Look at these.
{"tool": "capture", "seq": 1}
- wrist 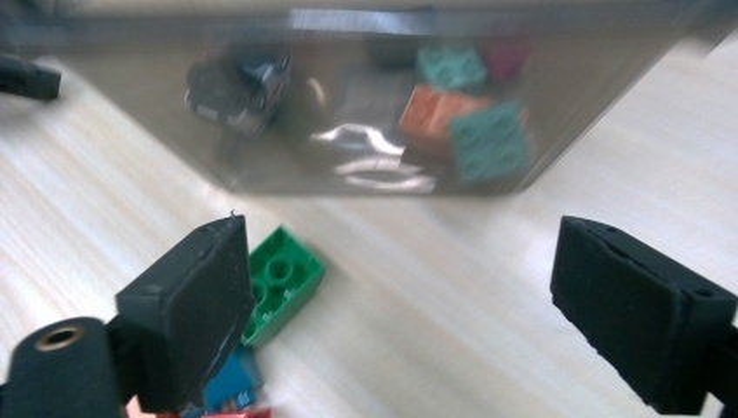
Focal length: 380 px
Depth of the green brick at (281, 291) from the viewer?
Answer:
0.179 m
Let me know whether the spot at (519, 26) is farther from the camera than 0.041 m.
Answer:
Yes
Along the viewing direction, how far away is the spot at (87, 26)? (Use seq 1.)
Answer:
0.100 m
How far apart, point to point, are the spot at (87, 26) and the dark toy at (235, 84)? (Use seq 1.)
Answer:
0.039 m
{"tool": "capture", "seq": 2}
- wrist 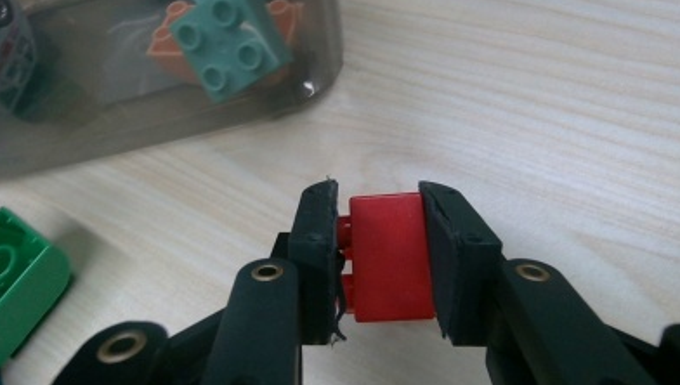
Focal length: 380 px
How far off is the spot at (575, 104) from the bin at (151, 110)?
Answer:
0.189 m
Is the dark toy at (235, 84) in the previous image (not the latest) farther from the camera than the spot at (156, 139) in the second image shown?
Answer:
No
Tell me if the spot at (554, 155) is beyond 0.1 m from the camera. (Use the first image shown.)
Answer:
Yes
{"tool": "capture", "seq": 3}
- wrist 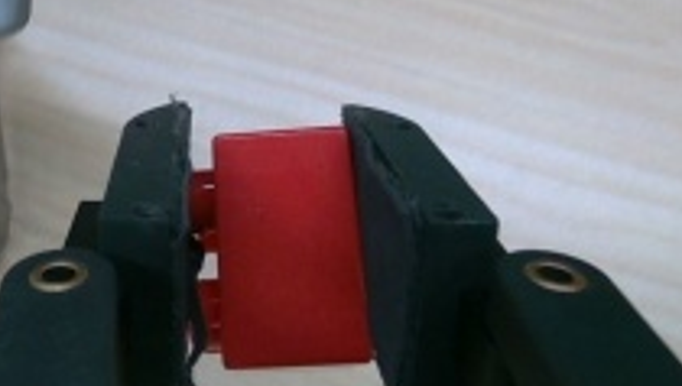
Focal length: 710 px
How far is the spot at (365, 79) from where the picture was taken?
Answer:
0.229 m
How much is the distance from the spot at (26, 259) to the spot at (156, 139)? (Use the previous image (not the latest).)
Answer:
0.068 m
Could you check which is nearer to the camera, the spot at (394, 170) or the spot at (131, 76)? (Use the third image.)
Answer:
The spot at (394, 170)
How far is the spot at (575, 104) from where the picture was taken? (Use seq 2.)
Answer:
0.150 m
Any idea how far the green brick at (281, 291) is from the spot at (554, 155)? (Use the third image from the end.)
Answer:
0.139 m
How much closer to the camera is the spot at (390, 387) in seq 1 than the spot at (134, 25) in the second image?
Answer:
0.033 m
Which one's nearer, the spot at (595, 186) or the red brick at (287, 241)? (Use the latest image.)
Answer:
The red brick at (287, 241)
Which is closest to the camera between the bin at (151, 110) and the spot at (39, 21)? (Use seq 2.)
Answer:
The bin at (151, 110)
